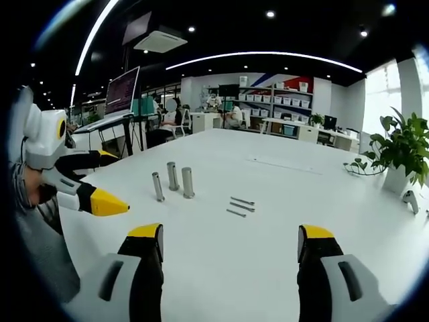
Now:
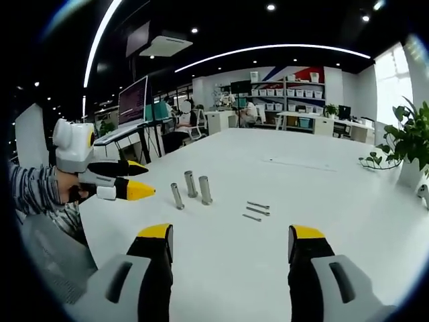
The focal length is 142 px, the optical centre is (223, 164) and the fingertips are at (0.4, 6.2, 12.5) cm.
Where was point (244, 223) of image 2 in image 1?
[228, 218]
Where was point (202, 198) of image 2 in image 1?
[184, 191]
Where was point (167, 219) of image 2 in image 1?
[149, 212]
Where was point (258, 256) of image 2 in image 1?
[244, 252]
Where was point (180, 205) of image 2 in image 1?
[161, 197]
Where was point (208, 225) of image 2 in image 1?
[189, 218]
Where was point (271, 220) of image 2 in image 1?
[256, 216]
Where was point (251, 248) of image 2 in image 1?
[237, 244]
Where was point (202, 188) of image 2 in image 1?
[184, 181]
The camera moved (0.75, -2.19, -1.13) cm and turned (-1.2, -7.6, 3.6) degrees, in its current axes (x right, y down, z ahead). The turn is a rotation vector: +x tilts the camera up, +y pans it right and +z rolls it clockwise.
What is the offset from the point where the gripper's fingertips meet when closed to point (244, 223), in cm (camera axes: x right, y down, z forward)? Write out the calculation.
In image 1: (228, 218)
Lens distortion: small
Corrected for the turn = (228, 218) rotated by (1.2, 7.6, -3.6) degrees = (250, 214)
Shift in y = 214 - 223 = -9 px, too small to triangulate
Depth: about 24.9 cm
Right of the camera: about 4.1 cm
Down from the camera: about 11.1 cm
Offset = (right, down, depth) - fingertips = (4.1, 11.1, 24.9) - (0.4, 6.2, 12.5) = (3.7, 4.9, 12.4) cm
Is that point where the fingertips would close? no
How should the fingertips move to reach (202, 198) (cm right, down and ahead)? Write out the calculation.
In image 1: (184, 191)
Lens distortion: small
Corrected for the turn = (184, 191) rotated by (1.2, 7.6, -3.6) degrees = (205, 189)
Shift in y = 189 - 198 = -9 px, too small to triangulate
Depth: about 31.0 cm
Right of the camera = (x - centre x) * depth / focal length = (202 - 223) * 31.0 / 142 = -4.6 cm
Down from the camera = (y - centre y) * depth / focal length = (198 - 164) * 31.0 / 142 = 7.4 cm
Offset = (right, down, depth) - fingertips = (-4.6, 7.4, 31.0) - (0.4, 6.2, 12.5) = (-5.0, 1.2, 18.5) cm
Is that point where the fingertips would close? no
